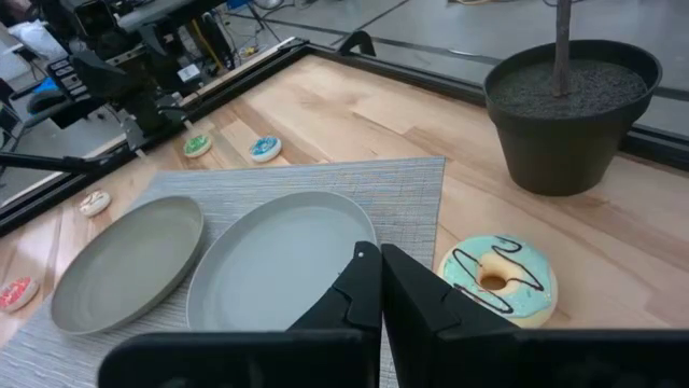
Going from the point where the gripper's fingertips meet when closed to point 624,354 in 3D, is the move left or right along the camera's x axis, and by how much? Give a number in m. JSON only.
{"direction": "right", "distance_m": 0.018}

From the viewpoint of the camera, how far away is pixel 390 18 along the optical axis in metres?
3.38

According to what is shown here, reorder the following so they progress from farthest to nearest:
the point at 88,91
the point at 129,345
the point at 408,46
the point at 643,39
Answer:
the point at 408,46 → the point at 643,39 → the point at 88,91 → the point at 129,345

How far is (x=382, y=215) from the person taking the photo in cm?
37.1

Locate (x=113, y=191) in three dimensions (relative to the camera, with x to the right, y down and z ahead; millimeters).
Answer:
(-415, -7, 621)

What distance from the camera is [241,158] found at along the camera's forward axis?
55.6 centimetres

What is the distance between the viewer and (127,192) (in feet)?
1.97

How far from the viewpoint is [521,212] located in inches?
12.46

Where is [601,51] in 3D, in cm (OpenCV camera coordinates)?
(21.6, -12.2, 29.3)

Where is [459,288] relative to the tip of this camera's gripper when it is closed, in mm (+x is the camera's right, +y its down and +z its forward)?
(72, 49, 145)

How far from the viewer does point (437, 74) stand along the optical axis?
1.693ft

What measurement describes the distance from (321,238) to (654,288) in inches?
10.72

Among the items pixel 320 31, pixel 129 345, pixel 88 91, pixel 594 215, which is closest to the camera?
pixel 129 345

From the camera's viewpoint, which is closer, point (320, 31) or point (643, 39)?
point (643, 39)

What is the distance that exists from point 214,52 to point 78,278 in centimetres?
159.2

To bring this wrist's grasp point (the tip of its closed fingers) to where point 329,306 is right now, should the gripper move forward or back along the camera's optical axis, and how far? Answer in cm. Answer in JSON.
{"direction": "back", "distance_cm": 4.3}

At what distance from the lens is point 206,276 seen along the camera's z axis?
361mm

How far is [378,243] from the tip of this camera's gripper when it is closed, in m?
0.22

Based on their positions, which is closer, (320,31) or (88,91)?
(88,91)

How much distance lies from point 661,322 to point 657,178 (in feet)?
0.45

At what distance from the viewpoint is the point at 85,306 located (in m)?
0.40

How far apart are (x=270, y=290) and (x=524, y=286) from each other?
8.78 inches

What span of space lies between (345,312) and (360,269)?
0.02 metres

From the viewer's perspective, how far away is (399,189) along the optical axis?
1.278 ft

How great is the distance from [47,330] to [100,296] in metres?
0.07

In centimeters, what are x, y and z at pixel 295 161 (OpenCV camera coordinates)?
(-7.1, -4.9, 50.1)

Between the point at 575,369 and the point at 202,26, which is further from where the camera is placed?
the point at 202,26
